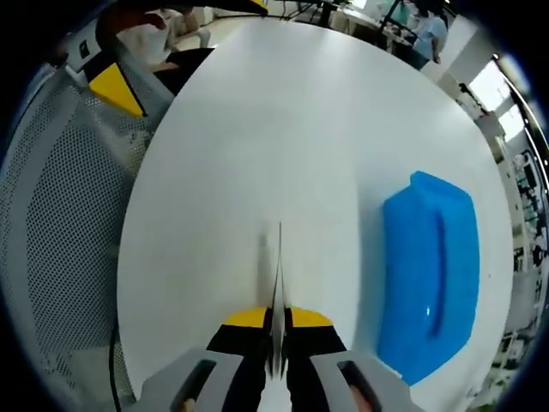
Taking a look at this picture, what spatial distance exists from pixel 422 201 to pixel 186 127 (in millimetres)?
216

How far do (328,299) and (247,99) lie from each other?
0.697ft

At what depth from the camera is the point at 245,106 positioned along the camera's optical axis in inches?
6.47

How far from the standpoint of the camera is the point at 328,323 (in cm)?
8.0

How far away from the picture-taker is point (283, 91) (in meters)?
0.177

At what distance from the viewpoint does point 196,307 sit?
115 millimetres

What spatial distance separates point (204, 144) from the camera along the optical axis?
14.8 centimetres

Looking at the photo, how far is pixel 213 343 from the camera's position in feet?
0.200

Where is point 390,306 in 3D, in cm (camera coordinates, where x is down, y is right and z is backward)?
(7.4, 9.6, -11.7)

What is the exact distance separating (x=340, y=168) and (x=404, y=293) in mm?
121

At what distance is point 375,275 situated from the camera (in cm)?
13.5

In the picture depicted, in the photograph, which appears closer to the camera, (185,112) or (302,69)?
(185,112)

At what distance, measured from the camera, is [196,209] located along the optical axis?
13.3cm

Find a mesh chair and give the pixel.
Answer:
[51,215]

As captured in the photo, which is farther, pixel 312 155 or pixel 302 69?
pixel 302 69

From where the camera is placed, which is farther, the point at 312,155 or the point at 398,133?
the point at 398,133

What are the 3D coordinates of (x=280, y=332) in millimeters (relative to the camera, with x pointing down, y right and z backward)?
(82, 2, -113)

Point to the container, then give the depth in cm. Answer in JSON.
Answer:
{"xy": [428, 275], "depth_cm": 8.4}

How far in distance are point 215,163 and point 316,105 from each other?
132mm
